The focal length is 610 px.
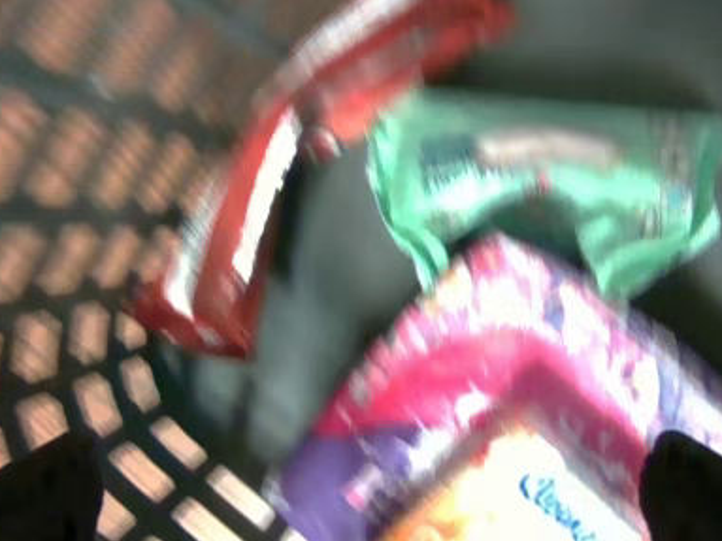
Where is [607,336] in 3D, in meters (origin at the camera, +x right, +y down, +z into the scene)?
(0.071, 0.019, 0.175)

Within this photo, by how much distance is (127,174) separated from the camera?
0.178 metres

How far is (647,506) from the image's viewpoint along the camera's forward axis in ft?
0.313

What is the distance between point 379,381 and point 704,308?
11.9 centimetres

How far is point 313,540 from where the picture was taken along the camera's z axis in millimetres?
202

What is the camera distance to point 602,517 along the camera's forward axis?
171 mm

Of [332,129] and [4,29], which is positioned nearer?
[4,29]

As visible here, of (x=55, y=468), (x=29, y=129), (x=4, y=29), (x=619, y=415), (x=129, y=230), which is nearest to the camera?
(x=55, y=468)

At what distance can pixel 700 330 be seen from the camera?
21.4cm

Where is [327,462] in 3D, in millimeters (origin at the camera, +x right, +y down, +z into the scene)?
(-11, 61, 197)

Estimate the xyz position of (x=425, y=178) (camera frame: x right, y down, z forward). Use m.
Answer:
(0.021, -0.031, 0.204)

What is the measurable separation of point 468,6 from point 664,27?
69mm

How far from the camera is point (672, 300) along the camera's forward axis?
0.215m

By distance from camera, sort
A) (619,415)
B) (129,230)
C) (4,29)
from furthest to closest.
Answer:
(129,230) > (619,415) > (4,29)

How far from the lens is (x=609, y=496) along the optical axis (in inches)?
6.70

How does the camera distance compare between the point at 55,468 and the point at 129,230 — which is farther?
the point at 129,230

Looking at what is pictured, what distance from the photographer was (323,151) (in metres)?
0.233

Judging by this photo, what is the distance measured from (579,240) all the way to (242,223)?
109 millimetres

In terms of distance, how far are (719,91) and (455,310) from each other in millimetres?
123

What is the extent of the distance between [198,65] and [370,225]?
0.095 m

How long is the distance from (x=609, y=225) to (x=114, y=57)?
0.486 ft

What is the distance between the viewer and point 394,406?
0.186 metres

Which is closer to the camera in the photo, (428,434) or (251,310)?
(428,434)
